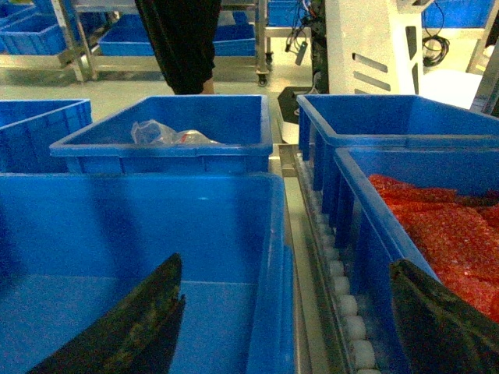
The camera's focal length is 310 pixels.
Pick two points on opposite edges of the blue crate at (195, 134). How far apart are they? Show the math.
Real span ~ 34.5 cm
Endpoints: (72, 134), (270, 134)
Span in the image = 270 - 72 = 198 px
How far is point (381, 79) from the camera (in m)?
1.299
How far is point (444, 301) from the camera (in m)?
0.077
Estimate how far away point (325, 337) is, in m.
0.367
